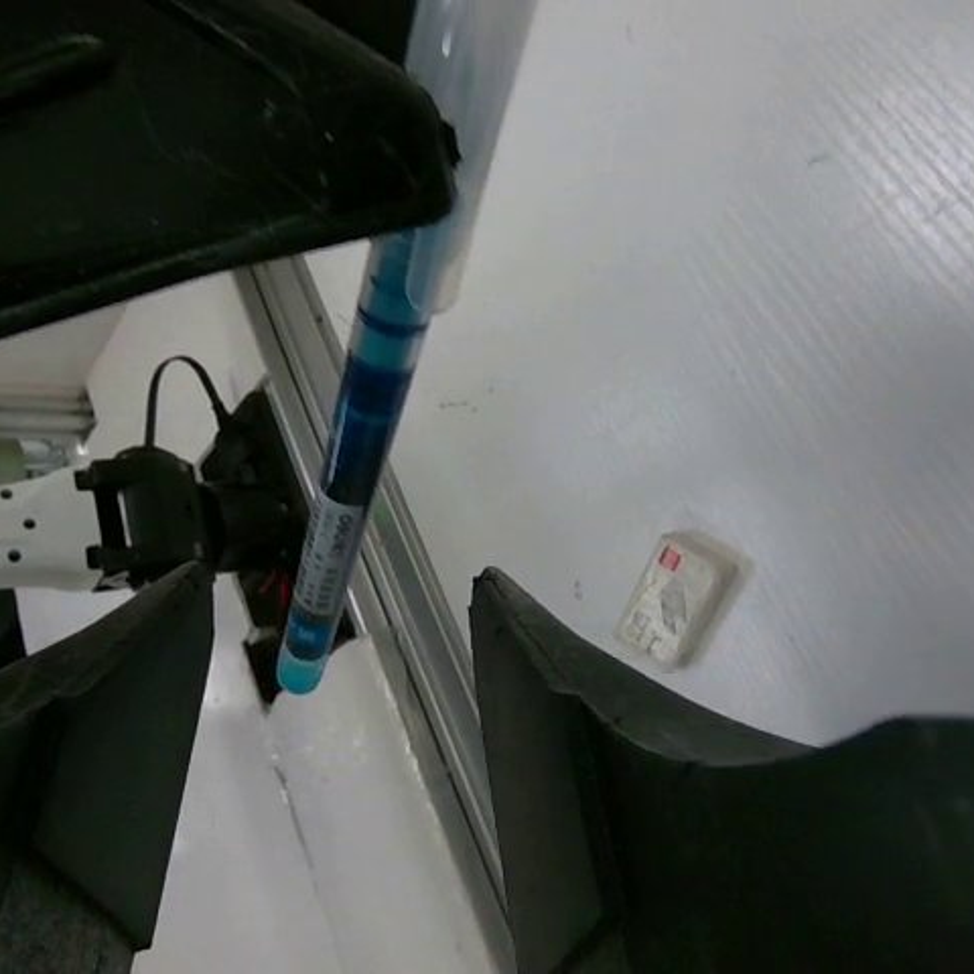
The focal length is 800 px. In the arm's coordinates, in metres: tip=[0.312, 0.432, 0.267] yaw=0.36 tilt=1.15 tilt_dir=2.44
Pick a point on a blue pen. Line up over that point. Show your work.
Blue pen: pixel (463, 51)
Where the gripper would land: (339, 583)
Offset right in the image ~ 0.066 m
Offset up in the image ~ 0.056 m
Image right, in the arm's axes = (cos(yaw), sin(yaw)) = (cos(0.36), sin(0.36)) = (0.936, 0.352)
Image up, in the arm's axes = (-sin(yaw), cos(yaw)) = (-0.352, 0.936)
Move = offset right * image right + offset up * image up = 0.066 * (0.936, 0.352) + 0.056 * (-0.352, 0.936) = (0.042, 0.076) m
New position = tip + move = (0.312, 0.432) + (0.042, 0.076) = (0.354, 0.508) m
Length of the move = sqrt(0.042**2 + 0.076**2) = 0.087 m
Already lined up (within 0.02 m)? 0.087 >= 0.02, so no
